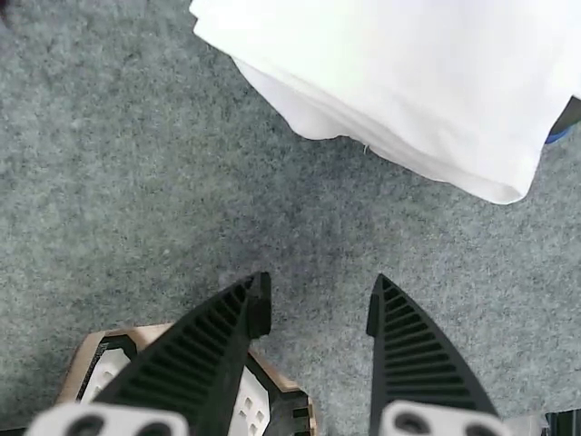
Input: How far does the camera sit from the white shirt at pixel x=399, y=73 in centimeters? Tell me briefly.
Output: 14.8 centimetres.
Input: Depth check: which is nearer the camera, pixel x=459, y=324 or pixel x=291, y=96? Tell me briefly.
Output: Closer: pixel x=291, y=96
Input: I'd like the distance from the camera to pixel x=185, y=366. In centimeters, please. Tell me briefly.
Output: Its depth is about 8.9 centimetres.
